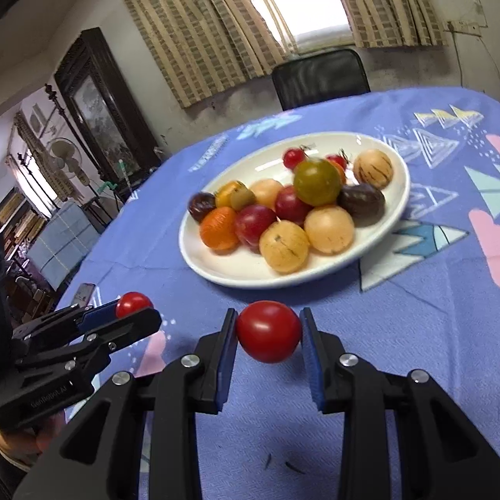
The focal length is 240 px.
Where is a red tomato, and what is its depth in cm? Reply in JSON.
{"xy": [268, 326], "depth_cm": 10.3}
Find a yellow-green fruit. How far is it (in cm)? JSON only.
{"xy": [317, 183], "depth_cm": 17.4}
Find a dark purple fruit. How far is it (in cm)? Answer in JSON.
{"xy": [203, 203], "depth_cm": 27.7}
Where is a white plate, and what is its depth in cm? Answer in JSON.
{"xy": [242, 268], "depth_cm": 22.3}
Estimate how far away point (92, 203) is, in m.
2.08
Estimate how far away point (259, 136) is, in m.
0.48
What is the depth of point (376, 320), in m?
0.15
